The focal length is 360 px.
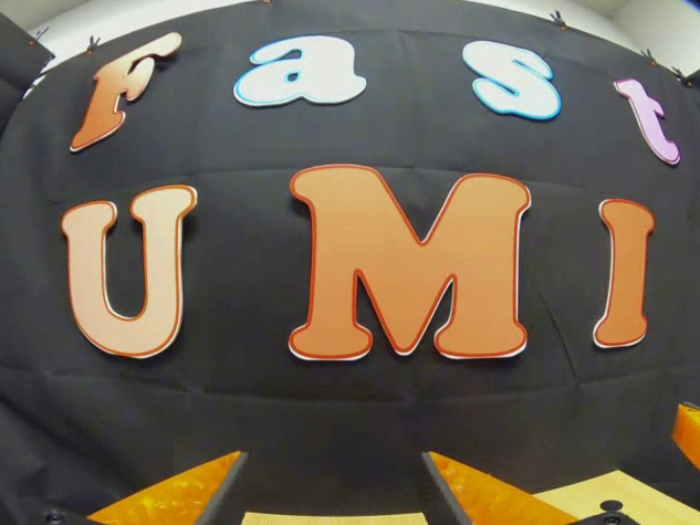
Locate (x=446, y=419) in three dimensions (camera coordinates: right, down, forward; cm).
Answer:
(16.0, 27.9, 50.1)

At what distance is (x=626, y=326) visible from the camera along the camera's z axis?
494mm

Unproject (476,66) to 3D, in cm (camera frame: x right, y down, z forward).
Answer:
(24.4, -43.8, 55.6)

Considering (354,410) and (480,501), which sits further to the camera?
(354,410)

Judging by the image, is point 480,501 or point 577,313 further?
point 577,313

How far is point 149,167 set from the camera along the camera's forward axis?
51.7 cm

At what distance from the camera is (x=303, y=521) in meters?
0.50

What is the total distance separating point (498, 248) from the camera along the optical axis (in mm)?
494

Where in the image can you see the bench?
(653,516)

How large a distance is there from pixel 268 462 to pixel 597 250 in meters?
0.70

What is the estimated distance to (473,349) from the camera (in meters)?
0.49

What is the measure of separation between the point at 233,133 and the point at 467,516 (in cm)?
60.0

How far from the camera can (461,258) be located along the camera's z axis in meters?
0.49

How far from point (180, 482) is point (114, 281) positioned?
520 mm

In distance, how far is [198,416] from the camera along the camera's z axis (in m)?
0.49

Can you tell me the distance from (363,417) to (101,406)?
0.48 meters

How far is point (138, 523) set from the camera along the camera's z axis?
0.193 ft

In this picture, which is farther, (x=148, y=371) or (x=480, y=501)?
(x=148, y=371)
